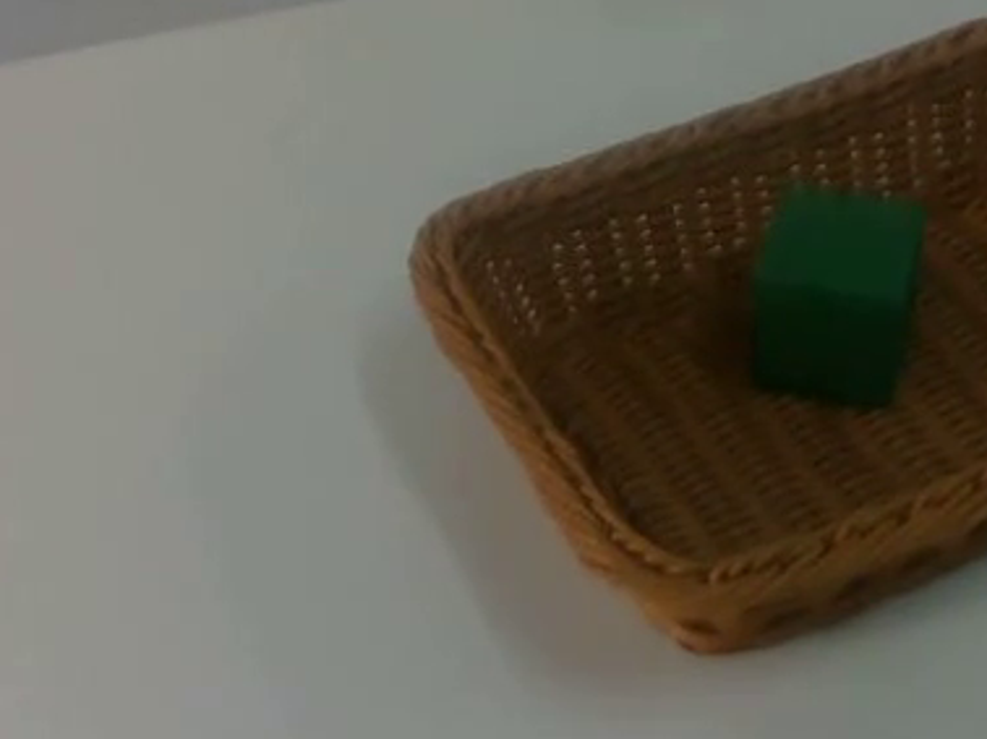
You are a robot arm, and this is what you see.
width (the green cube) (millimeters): 51
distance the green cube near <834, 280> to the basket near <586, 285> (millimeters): 97
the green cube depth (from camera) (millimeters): 502
